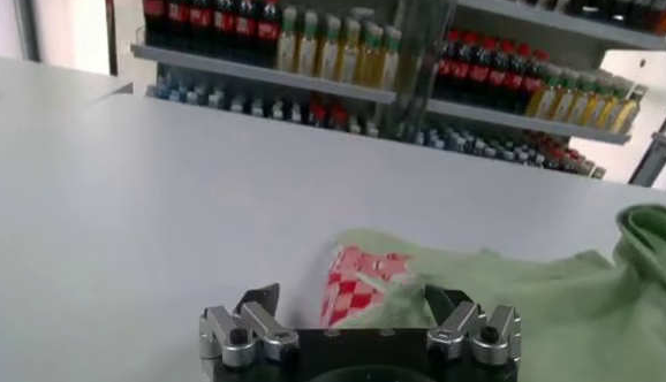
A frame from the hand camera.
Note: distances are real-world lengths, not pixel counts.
Input: Please compute the straight-line distance between pixel (270,7) and pixel (206,207).
Output: 3.6 feet
Input: Find the depth of pixel (231,63).
Output: 4.2 feet
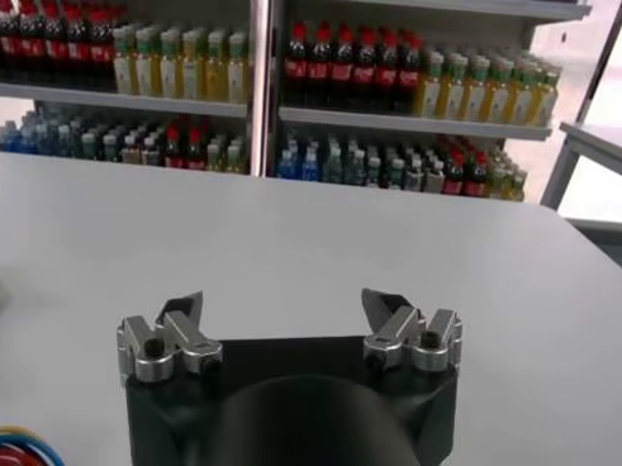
Input: Please compute the straight-line distance between pixel (44,58) and pixel (438,165).
Output: 4.4 feet
Input: Find the depth of pixel (385,125).
Output: 4.4 feet
